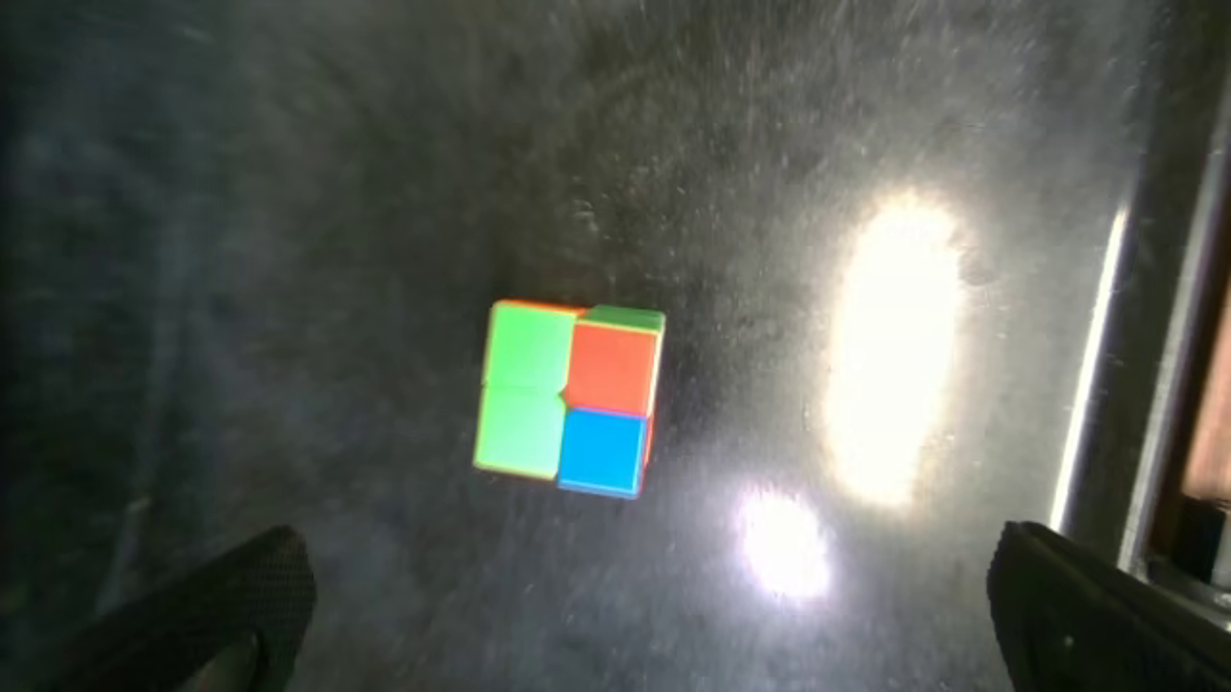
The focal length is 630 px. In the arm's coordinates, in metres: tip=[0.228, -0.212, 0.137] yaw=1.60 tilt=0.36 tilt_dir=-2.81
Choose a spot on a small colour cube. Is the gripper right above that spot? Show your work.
Small colour cube: pixel (574, 400)
Spot straight below the gripper: (651, 410)
Offset right in the image ≈ -0.024 m
Offset up in the image ≈ 0.002 m
Image right, in the arm's axes = (cos(yaw), sin(yaw)) = (cos(1.60), sin(1.60)) = (-0.029, 1.000)
Image up, in the arm's axes = (-sin(yaw), cos(yaw)) = (-1.000, -0.029)
Move = offset right × image right + offset up × image up = -0.024 × (-0.029, 1.000) + 0.002 × (-1.000, -0.029) = (-0.001, -0.024) m
Target = tip + move = (0.228, -0.212) + (-0.001, -0.024) = (0.227, -0.236) m
Distance to move = √((-0.001)² + (-0.024)²) = 0.024 m
Lined up (within 0.02 m)? 0.024 ≥ 0.02, so no
